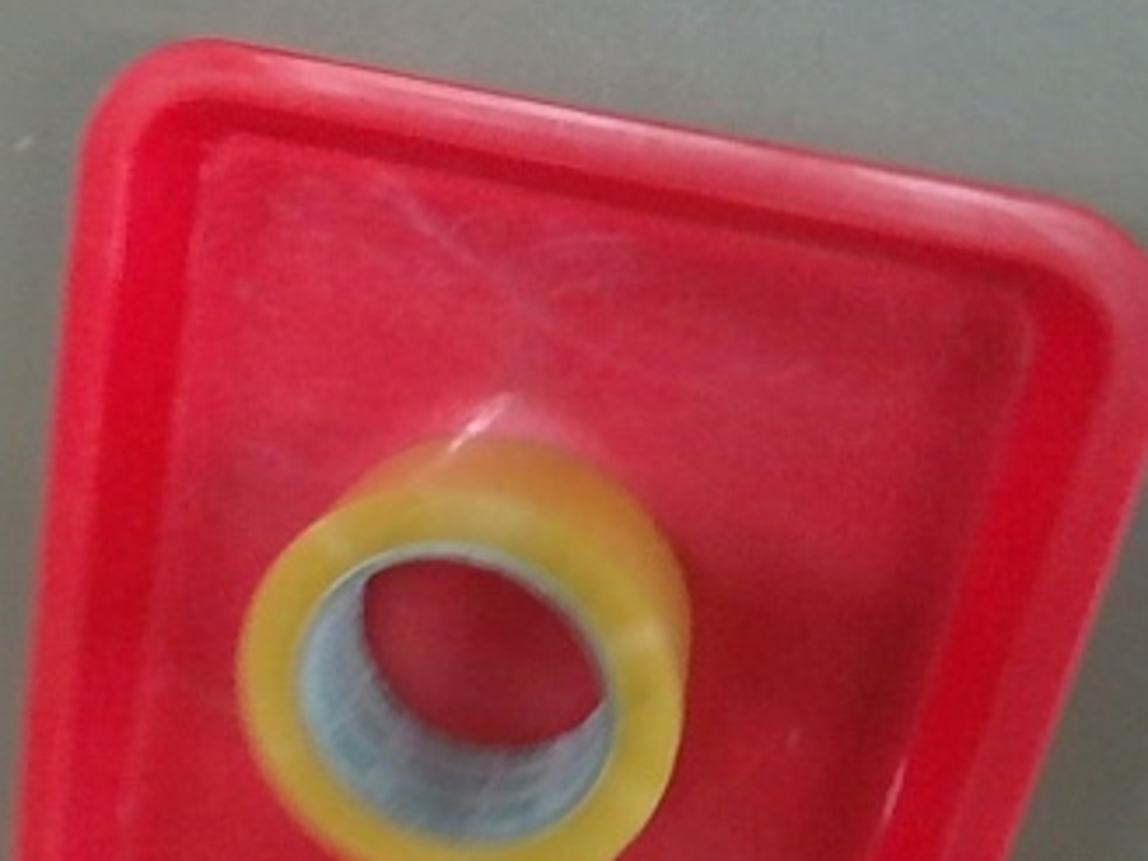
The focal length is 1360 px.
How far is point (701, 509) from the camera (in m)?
0.358
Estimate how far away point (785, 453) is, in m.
0.348
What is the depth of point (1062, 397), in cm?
31.3
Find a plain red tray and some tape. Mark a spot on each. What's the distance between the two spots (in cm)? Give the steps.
Plain red tray: pixel (876, 390), depth ≈ 33.8 cm
Tape: pixel (442, 813), depth ≈ 35.9 cm
Offset in the image plane ≈ 15.5 cm
Depth offset = 35.9 - 33.8 = 2.1 cm
Straight-line distance = sqrt(offset in the image plane^2 + depth offset^2) = sqrt(15.5^2 + 2.1^2) = 15.6 cm
